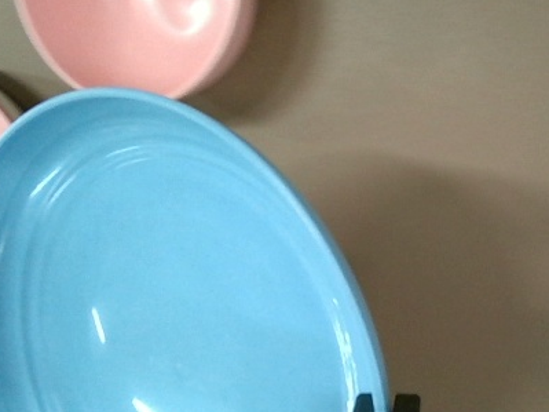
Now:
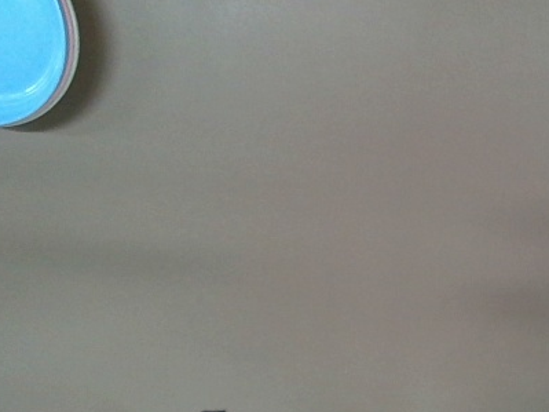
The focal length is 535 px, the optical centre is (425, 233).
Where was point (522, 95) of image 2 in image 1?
out of view
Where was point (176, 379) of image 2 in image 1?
out of view
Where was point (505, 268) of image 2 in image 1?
out of view
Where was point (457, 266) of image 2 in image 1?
out of view
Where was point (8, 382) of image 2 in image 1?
out of view
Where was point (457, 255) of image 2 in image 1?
out of view
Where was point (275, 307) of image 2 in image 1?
out of view
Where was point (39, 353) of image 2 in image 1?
out of view
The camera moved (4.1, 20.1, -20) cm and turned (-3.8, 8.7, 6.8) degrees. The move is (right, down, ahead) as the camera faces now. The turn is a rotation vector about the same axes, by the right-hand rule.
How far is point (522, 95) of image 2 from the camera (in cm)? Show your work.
In image 1: out of view, so can't triangulate
Depth by eye ~ 54.7 cm
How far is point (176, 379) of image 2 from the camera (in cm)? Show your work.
In image 1: out of view, so can't triangulate
Depth by eye ~ 65.0 cm
